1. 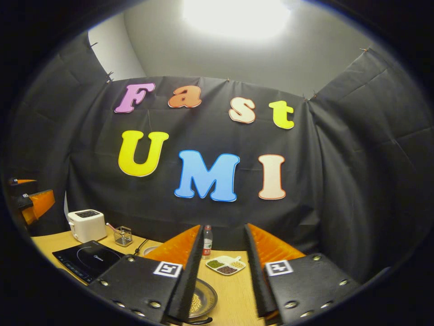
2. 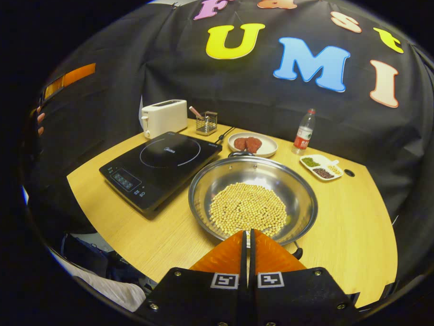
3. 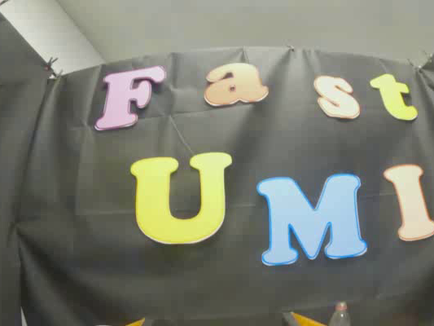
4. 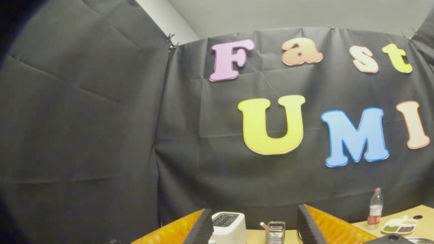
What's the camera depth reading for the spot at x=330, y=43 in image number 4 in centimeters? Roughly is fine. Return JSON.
{"answer_cm": 94}
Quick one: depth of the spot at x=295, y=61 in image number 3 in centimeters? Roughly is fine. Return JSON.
{"answer_cm": 118}
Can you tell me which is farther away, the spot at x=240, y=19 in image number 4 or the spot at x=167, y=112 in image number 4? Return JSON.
{"answer": "spot at x=240, y=19 in image number 4"}
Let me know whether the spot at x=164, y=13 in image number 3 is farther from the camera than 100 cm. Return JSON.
{"answer": true}
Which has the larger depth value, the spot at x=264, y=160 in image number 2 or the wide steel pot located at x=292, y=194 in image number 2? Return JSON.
{"answer": "spot at x=264, y=160 in image number 2"}
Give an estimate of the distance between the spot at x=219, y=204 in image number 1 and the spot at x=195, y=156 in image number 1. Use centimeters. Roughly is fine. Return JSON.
{"answer_cm": 34}
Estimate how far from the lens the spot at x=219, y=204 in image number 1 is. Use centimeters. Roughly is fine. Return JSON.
{"answer_cm": 77}
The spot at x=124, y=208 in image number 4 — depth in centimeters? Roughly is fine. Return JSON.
{"answer_cm": 69}
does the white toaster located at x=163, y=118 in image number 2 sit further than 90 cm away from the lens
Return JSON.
{"answer": false}
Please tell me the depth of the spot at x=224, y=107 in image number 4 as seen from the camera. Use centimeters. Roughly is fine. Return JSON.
{"answer_cm": 101}
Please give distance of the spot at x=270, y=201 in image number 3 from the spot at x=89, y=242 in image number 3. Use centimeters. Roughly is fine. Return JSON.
{"answer_cm": 66}
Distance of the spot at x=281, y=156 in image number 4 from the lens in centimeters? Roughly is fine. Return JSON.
{"answer_cm": 82}
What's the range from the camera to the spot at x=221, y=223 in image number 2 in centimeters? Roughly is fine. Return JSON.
{"answer_cm": 28}
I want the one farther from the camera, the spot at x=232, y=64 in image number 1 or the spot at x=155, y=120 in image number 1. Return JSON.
{"answer": "spot at x=232, y=64 in image number 1"}
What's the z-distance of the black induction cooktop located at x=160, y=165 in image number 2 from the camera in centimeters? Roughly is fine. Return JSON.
{"answer_cm": 39}
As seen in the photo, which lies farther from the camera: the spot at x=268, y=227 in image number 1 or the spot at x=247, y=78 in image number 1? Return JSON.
{"answer": "spot at x=247, y=78 in image number 1"}
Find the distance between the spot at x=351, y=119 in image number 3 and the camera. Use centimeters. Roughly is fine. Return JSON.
{"answer_cm": 99}
